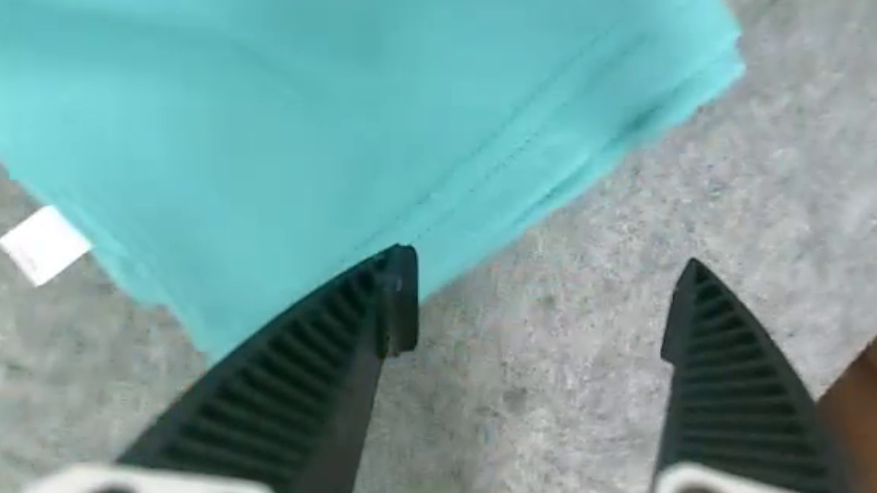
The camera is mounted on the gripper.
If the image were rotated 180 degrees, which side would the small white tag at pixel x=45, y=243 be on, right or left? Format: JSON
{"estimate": "right"}
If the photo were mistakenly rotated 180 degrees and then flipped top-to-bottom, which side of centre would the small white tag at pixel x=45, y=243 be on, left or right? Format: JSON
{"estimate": "right"}
